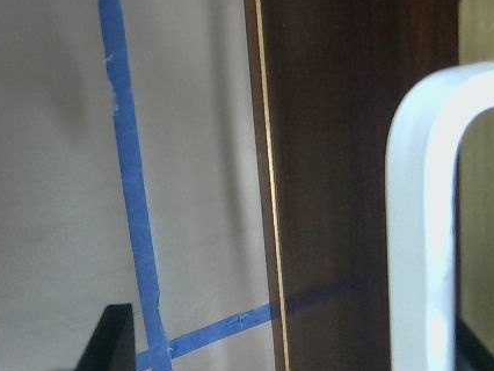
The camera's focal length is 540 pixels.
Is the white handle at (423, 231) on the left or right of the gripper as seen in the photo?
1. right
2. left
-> 1.
